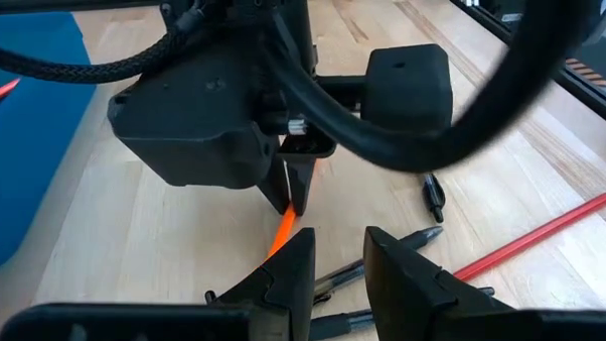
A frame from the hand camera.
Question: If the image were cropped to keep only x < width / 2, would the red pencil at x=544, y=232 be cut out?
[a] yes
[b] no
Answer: a

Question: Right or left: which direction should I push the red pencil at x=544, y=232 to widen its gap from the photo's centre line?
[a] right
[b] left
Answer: a

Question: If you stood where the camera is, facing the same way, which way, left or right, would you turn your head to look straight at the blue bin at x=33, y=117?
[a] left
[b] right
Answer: a

